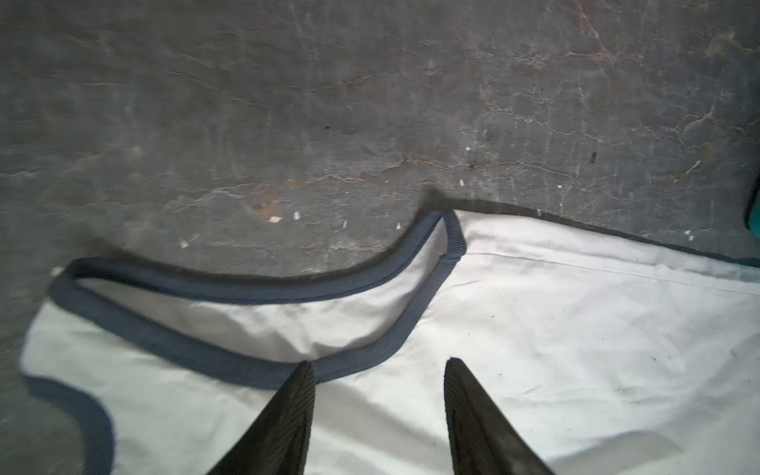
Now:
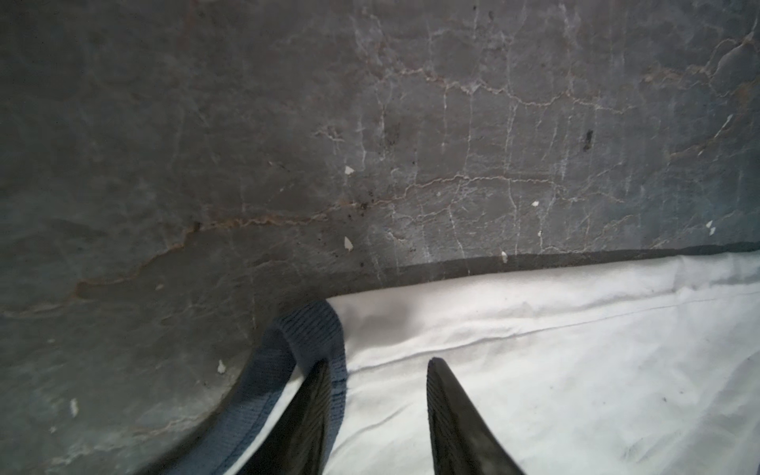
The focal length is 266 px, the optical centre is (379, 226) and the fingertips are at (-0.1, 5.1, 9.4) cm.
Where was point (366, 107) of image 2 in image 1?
[480, 122]
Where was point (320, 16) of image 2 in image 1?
[468, 83]
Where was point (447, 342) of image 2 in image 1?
[505, 252]
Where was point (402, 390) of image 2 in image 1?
[479, 270]
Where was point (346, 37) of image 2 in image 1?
[477, 92]
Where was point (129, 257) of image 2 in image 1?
[380, 166]
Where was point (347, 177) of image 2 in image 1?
[466, 151]
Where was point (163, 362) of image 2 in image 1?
[379, 216]
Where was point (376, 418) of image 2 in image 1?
[464, 280]
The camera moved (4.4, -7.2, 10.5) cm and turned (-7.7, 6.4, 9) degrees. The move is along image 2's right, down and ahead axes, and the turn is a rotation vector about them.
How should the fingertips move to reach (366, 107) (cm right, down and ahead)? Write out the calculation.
In image 1: (480, 122)
Lens distortion: small
Corrected for the turn = (480, 122) rotated by (7.7, -6.4, -9) degrees = (432, 70)
Disparity in x = 432 − 366 = 66 px
Pixels from centre = 432 − 379 = 53 px
Depth = (focal length × move right − pixels from centre × move ahead) / disparity = (266 × 4.4 − 53 × 10.5) / 66 = (1170.4 − 556.5) / 66 = 613.9 / 66 = 9.3 cm
Right of the camera ≈ -0.5 cm
Down from the camera ≈ -3.9 cm
Offset = (right, down, depth) − fingertips = (-0.5, -3.9, 9.3) − (-0.1, 5.1, 9.4) = (-0.4, -9.0, -0.1) cm
Between the fingers? no
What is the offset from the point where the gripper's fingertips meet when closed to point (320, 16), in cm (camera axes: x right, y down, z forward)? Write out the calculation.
In image 1: (468, 83)
Lens distortion: small
Corrected for the turn = (468, 83) rotated by (7.7, -6.4, -9) degrees = (415, 27)
Disparity in x = 415 − 320 = 95 px
Pixels from centre = 415 − 379 = 36 px
Depth = (focal length × move right − pixels from centre × move ahead) / disparity = (266 × 4.4 − 36 × 10.5) / 95 = (1170.4 − 378) / 95 = 792.4 / 95 = 8.3 cm
Right of the camera ≈ -1.8 cm
Down from the camera ≈ -6.2 cm
Offset = (right, down, depth) − fingertips = (-1.8, -6.2, 8.3) − (-0.1, 5.1, 9.4) = (-1.7, -11.3, -1.1) cm
Between the fingers? no
